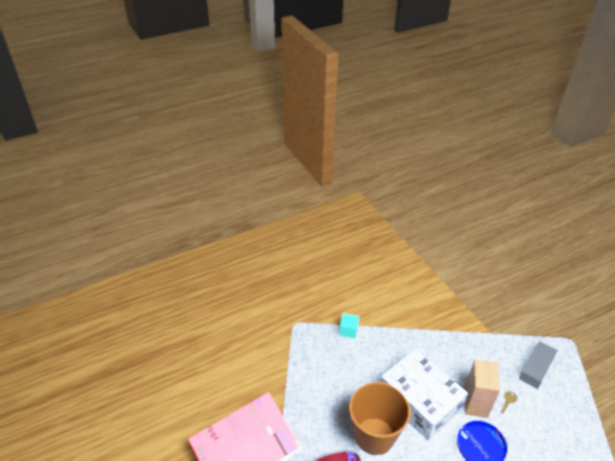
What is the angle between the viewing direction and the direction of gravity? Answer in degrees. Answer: 47 deg
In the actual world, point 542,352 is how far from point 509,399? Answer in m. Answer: 0.105 m
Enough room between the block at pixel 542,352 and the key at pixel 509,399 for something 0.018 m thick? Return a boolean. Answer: true
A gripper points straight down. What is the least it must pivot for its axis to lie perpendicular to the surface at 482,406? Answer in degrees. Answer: 90 deg
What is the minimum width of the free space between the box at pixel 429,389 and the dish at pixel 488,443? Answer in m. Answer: 0.019 m
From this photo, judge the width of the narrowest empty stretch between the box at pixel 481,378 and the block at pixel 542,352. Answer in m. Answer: 0.063 m
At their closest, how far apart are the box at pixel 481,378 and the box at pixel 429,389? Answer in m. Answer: 0.006 m
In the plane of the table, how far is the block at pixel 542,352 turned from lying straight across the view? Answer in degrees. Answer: 54 deg
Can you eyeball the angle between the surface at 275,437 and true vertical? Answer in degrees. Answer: 71 deg
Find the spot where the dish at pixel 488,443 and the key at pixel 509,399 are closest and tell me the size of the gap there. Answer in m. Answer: 0.033 m
